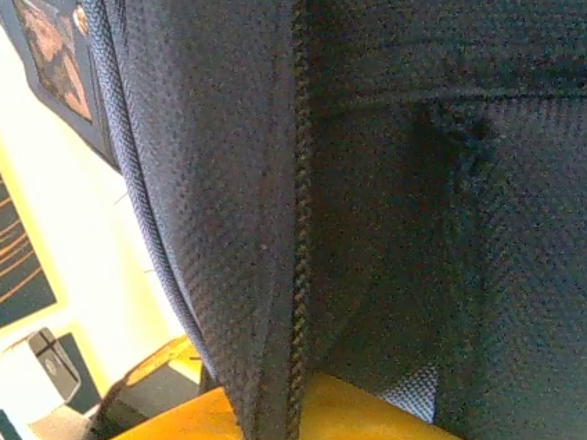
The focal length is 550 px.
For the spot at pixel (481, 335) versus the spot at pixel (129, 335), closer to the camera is the spot at pixel (481, 335).
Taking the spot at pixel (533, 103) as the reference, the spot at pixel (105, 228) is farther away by 709 mm.
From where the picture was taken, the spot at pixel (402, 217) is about 70 mm away.
